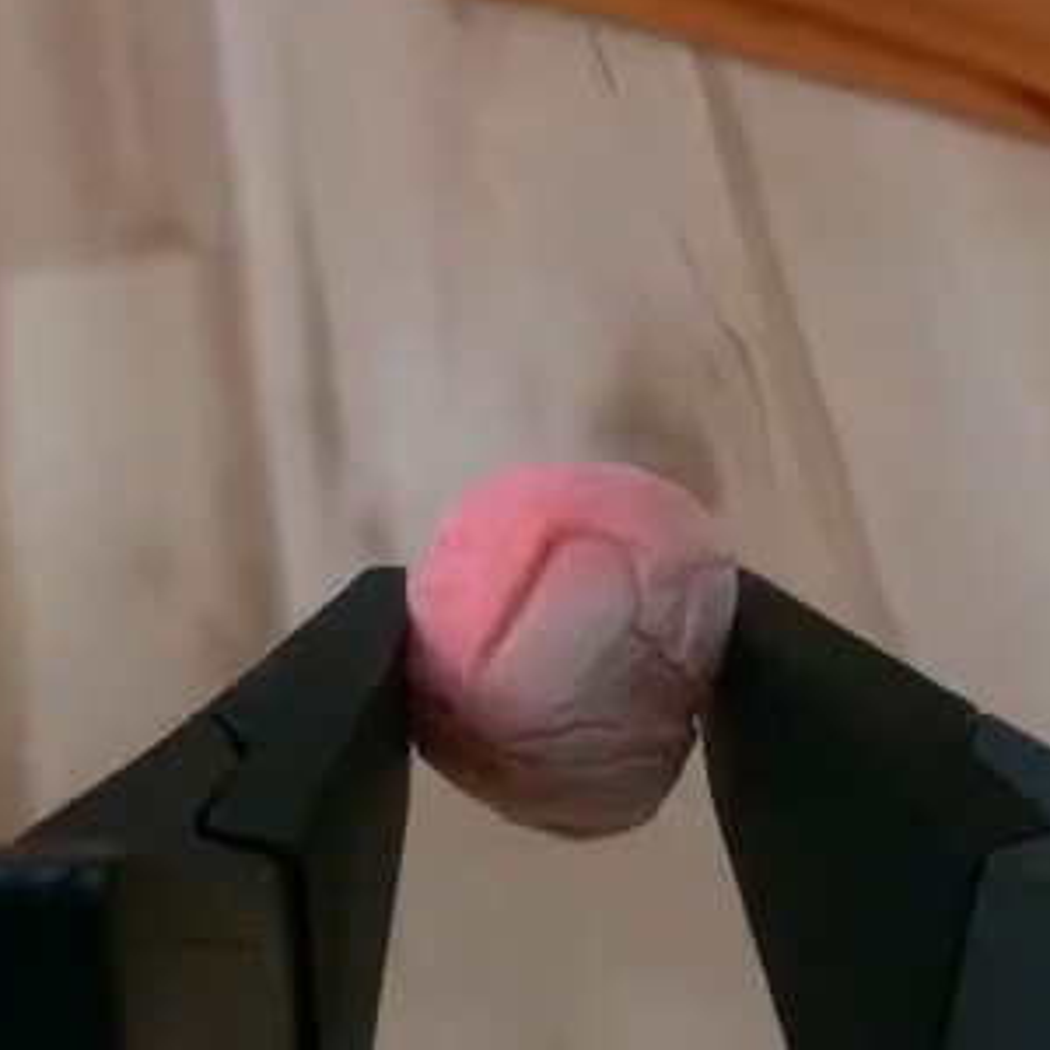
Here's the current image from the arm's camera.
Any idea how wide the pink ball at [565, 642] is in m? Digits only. 0.026
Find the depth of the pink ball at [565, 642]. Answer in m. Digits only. 0.088
